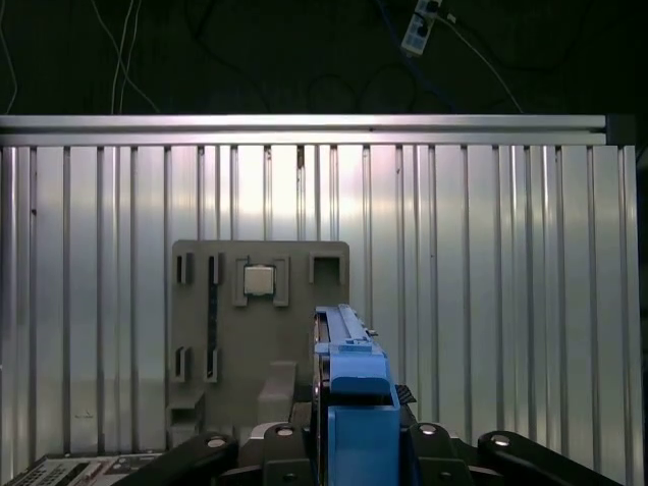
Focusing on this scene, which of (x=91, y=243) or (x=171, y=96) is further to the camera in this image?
(x=171, y=96)

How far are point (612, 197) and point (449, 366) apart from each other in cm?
29.5

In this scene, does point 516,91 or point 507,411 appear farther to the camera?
point 516,91

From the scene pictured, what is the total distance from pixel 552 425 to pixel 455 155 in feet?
1.156

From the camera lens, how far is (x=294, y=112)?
1.336 meters

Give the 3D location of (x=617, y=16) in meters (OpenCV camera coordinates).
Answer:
(1.023, -0.787, 1.408)

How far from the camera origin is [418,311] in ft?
1.606

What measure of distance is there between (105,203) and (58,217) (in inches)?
2.29

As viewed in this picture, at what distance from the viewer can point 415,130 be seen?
50.1 cm

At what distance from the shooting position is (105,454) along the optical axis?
18.14 inches

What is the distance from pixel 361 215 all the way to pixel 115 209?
295 millimetres

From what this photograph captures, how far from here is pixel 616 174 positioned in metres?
0.504

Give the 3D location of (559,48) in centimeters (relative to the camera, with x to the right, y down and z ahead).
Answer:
(81.4, -67.1, 139.0)

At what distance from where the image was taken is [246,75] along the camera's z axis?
1331mm

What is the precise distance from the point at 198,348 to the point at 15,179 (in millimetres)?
299

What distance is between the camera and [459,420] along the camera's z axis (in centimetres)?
48.6

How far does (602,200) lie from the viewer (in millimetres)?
502

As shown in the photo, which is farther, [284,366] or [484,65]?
[484,65]

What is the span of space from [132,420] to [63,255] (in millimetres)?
213

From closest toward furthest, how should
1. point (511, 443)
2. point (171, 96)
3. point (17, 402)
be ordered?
point (511, 443) < point (17, 402) < point (171, 96)

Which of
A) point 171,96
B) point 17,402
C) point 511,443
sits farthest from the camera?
point 171,96

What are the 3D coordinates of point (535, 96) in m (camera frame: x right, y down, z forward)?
(0.722, -0.501, 1.377)

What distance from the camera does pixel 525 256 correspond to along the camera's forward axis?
1.629ft
